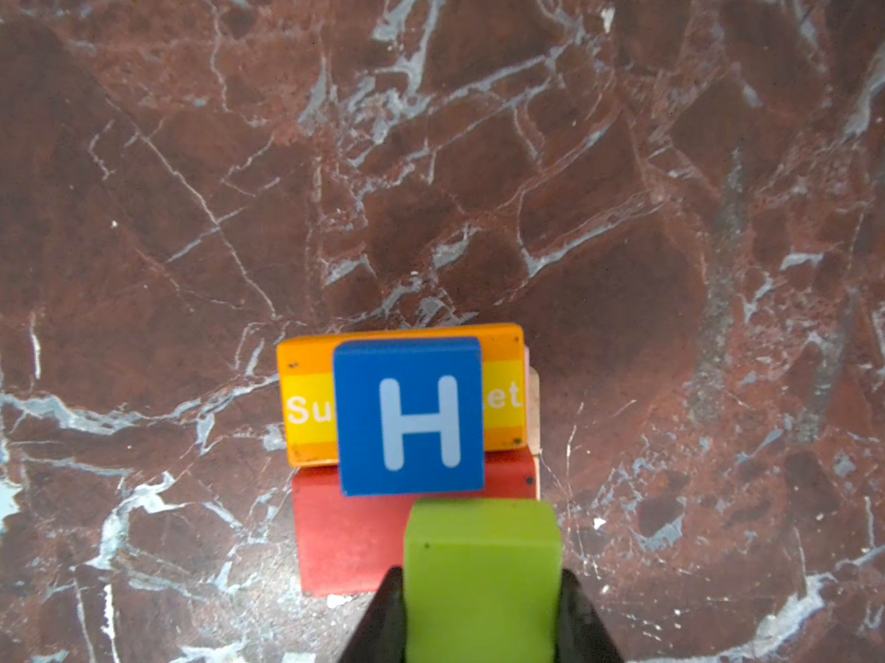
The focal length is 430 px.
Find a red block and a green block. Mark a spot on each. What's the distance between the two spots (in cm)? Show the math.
Red block: at (348, 531), depth ≈ 10.5 cm
Green block: at (484, 549), depth ≈ 8.1 cm
Offset across the image ≈ 3.3 cm
Depth offset = 10.5 − 8.1 = 2.4 cm
Distance = √(offset across the image² + depth offset²) = √(3.3² + 2.4²) = 4.1 cm
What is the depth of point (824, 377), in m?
0.154
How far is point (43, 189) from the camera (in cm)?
13.3
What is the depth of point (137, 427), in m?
0.144
